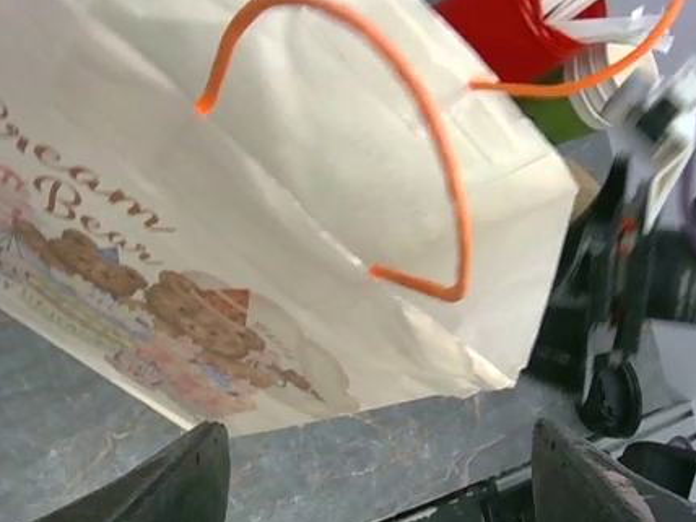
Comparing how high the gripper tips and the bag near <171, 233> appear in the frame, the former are lower.
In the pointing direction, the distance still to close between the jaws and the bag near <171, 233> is 0.118 metres.
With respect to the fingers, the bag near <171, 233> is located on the left.
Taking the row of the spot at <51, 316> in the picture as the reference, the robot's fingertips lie below it.
